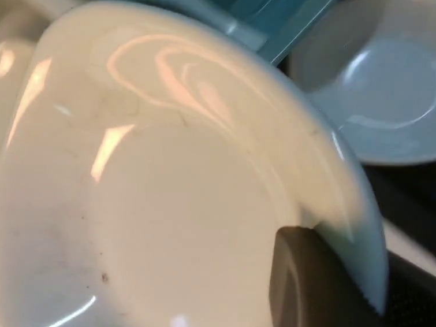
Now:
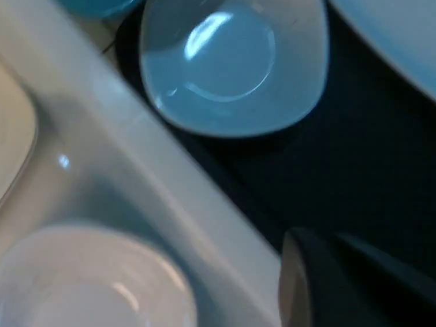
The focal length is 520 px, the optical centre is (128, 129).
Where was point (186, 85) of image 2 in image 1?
[352, 118]
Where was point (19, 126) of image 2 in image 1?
hidden
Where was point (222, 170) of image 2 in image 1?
[405, 202]
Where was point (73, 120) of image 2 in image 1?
hidden
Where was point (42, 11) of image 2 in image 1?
hidden
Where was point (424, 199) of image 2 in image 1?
out of view
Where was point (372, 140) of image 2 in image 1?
out of view
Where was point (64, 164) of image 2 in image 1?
hidden
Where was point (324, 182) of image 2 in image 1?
out of view
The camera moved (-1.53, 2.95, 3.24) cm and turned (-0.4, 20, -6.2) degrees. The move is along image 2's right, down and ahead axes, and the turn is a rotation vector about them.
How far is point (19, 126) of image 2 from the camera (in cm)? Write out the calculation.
Match in image 1: hidden, so can't triangulate
Depth by eye ≈ 33.4 cm
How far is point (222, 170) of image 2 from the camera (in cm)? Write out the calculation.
Match in image 1: (405, 202)
Lens distortion: small
With the camera's turn undone = (405, 202) rotated by (0.4, -20, 6.2) degrees = (194, 208)
Disparity in y = 208 − 170 = 38 px
Pixels from centre = 208 − 129 = 79 px
Depth = (focal length × move down − pixels from centre × move ahead) / disparity = (520 × 2.95 − 79 × 3.24) / 38 = (1534 − 255.96) / 38 = 1278.04 / 38 = 33.6 cm
